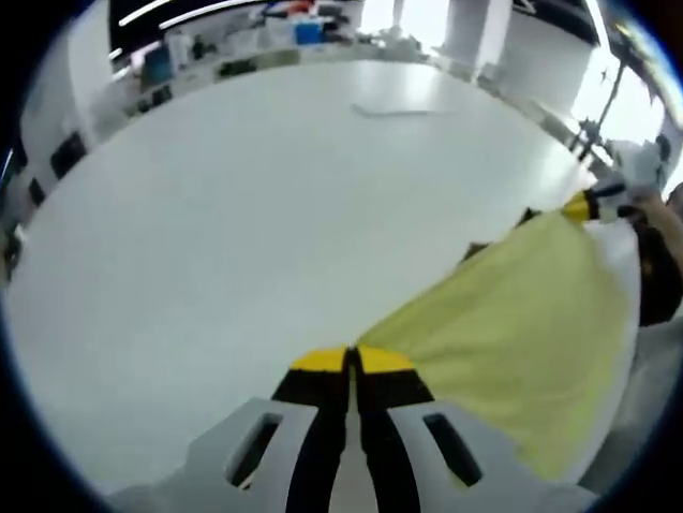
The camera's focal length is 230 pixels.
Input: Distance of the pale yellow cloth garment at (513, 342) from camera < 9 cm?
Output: No
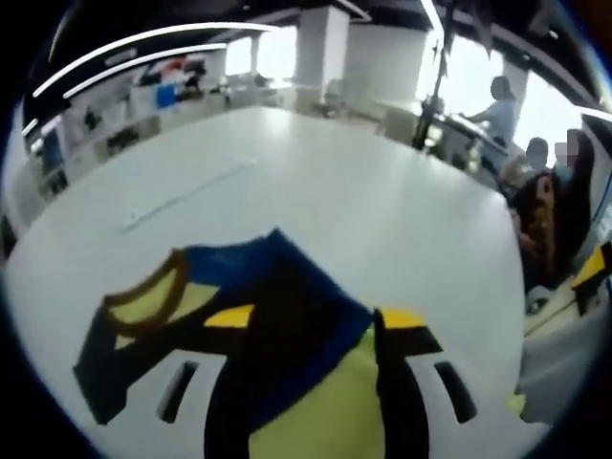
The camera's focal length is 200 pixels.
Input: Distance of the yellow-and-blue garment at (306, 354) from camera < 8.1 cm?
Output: No
